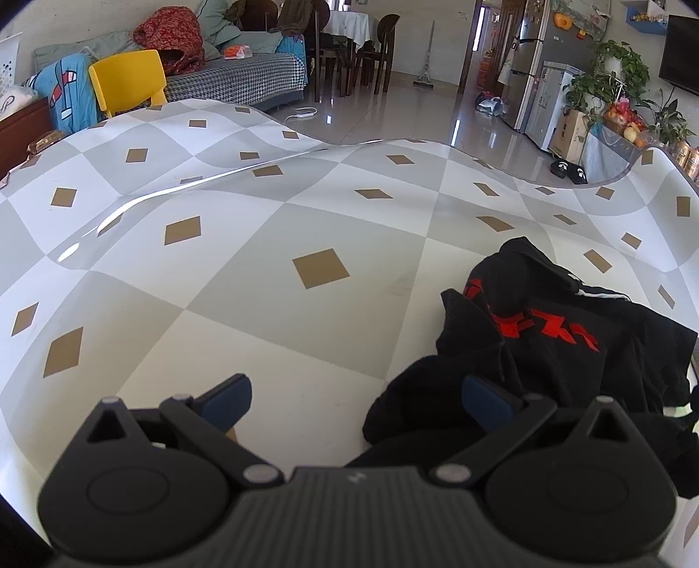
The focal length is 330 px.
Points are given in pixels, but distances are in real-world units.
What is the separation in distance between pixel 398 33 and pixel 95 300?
16.115ft

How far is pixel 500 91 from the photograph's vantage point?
2.87m

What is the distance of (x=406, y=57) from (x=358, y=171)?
4521mm

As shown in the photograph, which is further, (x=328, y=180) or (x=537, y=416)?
(x=328, y=180)

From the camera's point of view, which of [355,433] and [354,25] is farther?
[354,25]

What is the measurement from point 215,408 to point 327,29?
2.79m

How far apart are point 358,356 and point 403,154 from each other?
509 millimetres

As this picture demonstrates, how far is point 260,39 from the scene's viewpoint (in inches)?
59.77

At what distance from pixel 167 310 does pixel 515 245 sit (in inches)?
12.93

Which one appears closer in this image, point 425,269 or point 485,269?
point 485,269

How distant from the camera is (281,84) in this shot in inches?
62.60

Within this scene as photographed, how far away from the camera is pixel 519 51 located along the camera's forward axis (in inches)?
84.93

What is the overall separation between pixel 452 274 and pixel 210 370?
9.28 inches

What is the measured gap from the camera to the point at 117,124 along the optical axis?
1.644ft

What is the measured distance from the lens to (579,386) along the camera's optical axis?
197mm

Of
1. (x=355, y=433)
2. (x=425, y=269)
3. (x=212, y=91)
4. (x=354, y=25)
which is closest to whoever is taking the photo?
(x=355, y=433)

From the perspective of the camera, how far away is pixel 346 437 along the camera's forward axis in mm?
188

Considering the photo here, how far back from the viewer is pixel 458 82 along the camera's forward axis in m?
3.80

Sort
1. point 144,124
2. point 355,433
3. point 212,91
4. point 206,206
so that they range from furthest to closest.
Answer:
point 212,91, point 144,124, point 206,206, point 355,433

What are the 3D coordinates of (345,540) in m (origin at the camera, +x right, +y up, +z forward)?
(-0.002, -0.038, 0.042)

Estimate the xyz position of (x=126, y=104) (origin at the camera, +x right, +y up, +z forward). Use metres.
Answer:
(-0.633, 0.541, 0.602)

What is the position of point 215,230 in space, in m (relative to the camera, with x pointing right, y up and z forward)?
(-0.156, 0.078, 0.330)

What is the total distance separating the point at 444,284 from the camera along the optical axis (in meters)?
0.30
